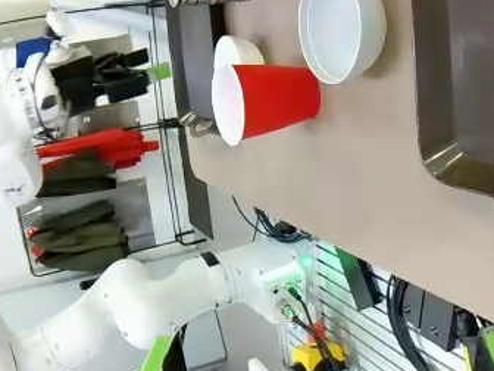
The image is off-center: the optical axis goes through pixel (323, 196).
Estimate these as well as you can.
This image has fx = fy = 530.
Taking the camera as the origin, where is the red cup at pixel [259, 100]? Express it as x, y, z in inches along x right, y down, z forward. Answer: [-2.7, -4.1, 22.4]
